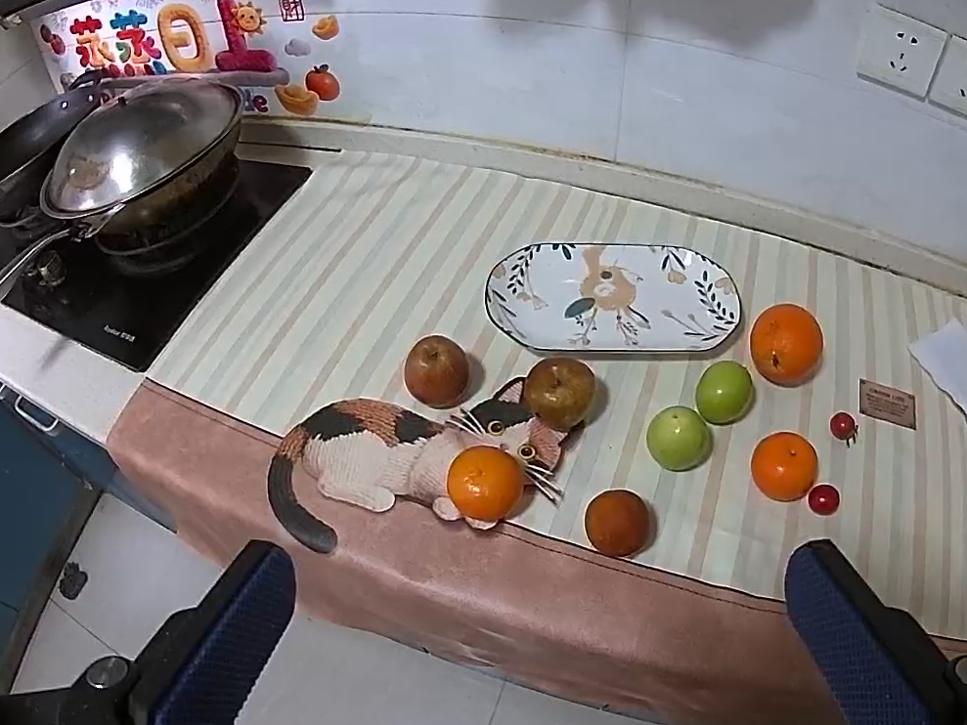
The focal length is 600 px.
Question: Looking at a transparency of this image from the side where it reads correctly, is the orange at (x=785, y=462) to the right or left?
Answer: right

Question: Is the orange at (x=785, y=462) more likely than the floral plate at (x=643, y=299) to fit entirely within the robot hand?
Answer: yes

Question: If someone subtracted the length of the floral plate at (x=643, y=299) from the length of the orange at (x=785, y=462) and got a positive number, did they make an error?
Answer: yes

